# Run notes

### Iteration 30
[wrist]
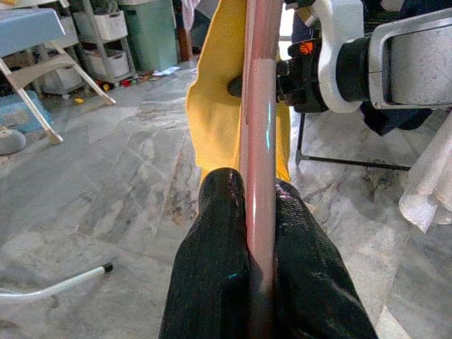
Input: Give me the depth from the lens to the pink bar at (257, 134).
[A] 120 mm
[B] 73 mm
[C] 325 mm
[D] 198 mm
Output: B
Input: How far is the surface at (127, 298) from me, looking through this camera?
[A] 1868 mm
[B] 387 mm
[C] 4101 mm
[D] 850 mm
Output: D

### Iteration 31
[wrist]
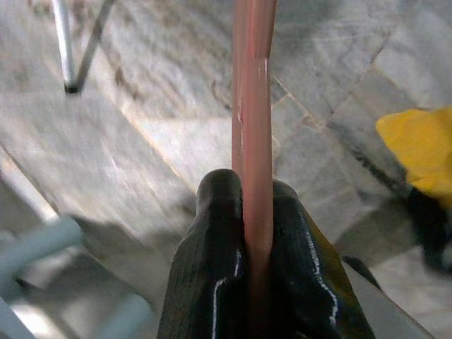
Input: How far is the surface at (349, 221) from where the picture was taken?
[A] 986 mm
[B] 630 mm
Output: B
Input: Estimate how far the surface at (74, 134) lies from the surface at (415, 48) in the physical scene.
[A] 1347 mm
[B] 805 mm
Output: B
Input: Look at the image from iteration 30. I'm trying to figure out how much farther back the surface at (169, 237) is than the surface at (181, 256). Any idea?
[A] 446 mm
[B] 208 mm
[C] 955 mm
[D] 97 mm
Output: C

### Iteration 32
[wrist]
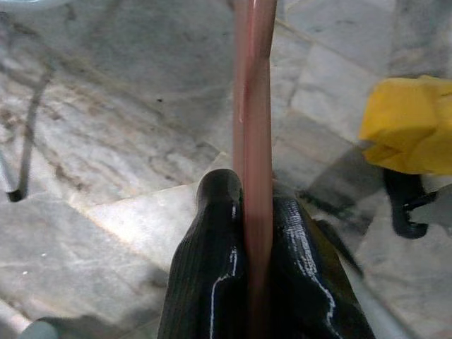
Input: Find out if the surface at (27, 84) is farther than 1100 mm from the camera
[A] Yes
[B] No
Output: B
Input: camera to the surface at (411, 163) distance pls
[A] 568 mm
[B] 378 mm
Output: A
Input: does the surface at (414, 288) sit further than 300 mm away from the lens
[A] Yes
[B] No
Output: A
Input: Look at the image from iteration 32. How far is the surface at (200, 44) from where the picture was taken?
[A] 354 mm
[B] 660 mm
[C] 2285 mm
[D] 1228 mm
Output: B
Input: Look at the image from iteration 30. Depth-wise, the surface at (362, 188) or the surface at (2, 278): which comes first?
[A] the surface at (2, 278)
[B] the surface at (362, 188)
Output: A

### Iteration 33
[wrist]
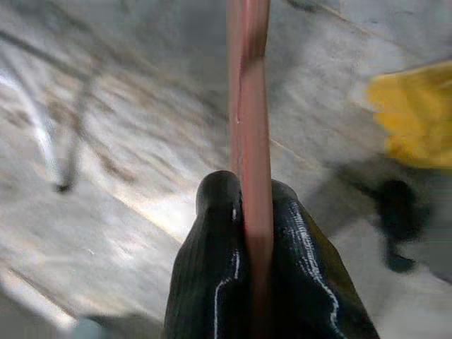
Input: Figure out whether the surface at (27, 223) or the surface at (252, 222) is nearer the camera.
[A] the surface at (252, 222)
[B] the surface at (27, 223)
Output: A

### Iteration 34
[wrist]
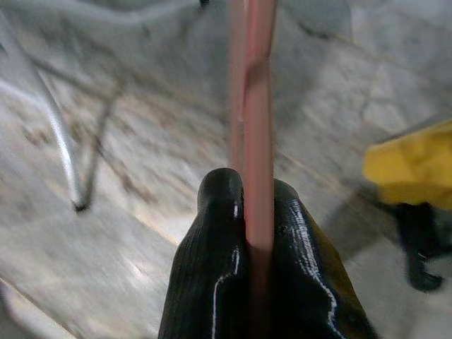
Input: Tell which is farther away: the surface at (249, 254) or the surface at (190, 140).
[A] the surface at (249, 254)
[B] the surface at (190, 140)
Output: B
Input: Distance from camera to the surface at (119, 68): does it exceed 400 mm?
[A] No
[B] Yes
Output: B
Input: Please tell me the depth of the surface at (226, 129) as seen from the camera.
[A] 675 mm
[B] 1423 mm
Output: A

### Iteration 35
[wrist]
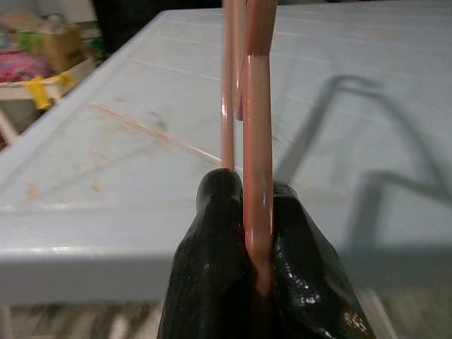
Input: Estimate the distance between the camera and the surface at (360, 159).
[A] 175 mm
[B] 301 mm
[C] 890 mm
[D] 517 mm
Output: A
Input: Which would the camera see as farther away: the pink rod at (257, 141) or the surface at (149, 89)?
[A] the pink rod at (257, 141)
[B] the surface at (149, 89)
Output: B
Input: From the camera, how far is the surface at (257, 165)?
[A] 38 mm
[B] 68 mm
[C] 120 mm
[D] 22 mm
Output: B
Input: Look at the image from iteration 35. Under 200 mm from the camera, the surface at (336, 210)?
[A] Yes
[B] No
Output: A
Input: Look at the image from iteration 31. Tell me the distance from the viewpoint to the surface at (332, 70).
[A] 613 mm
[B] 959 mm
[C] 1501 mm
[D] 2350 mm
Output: A
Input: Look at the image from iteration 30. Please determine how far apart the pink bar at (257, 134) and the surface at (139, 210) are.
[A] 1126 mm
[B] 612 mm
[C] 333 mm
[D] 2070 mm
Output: A
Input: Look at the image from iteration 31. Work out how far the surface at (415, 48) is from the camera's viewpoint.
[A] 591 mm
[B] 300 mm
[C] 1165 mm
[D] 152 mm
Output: A
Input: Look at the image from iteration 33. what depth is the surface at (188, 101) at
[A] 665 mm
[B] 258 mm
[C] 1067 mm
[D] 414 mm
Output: A
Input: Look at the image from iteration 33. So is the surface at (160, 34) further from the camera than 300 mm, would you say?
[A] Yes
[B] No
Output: A
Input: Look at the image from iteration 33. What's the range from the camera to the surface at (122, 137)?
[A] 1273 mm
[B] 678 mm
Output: B
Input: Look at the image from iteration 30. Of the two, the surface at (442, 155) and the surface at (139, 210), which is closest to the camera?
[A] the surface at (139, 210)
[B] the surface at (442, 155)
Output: B
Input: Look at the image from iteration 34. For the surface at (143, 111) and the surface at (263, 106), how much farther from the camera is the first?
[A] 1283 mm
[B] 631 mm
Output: B
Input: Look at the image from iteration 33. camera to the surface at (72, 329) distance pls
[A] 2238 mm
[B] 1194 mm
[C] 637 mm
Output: C
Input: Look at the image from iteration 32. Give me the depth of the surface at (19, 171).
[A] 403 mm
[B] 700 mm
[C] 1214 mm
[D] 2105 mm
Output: B
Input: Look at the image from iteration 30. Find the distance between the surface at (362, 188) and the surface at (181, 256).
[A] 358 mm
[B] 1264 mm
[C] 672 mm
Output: B
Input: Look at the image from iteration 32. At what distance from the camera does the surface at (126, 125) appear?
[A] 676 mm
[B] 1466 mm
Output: A
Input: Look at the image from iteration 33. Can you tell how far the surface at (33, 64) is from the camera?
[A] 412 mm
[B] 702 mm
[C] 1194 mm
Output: B
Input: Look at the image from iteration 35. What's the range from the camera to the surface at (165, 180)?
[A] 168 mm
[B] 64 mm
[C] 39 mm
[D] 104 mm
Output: A
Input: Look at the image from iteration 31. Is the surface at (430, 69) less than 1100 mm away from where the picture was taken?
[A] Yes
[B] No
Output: A
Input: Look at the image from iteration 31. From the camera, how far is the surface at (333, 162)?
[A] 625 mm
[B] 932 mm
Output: A
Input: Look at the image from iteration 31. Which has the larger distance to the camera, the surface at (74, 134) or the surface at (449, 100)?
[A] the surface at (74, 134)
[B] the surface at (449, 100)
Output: A
